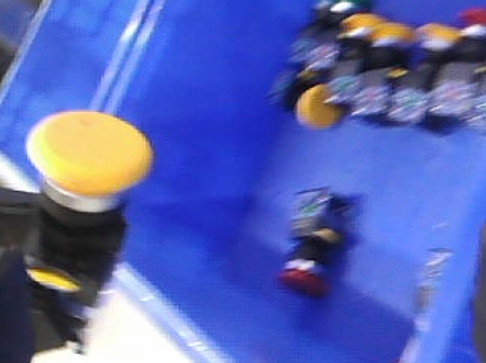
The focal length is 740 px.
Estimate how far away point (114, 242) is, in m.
0.261
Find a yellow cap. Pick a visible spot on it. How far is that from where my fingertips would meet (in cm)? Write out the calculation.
Where the fingertips would meet: pixel (250, 293), depth ~ 11.7 cm
Yellow cap: pixel (91, 153), depth ~ 24.6 cm
Forward = object depth - fingertip depth = 24.6 - 11.7 = 12.9 cm
Right of the fingertips ~ -5.2 cm
Down from the fingertips ~ -1.1 cm
Distance = sqrt(forward**2 + right**2 + down**2) = sqrt(12.9**2 + (-5.2)**2 + (-1.1)**2) = 14.0 cm
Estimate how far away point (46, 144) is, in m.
0.246
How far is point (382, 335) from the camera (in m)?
0.497
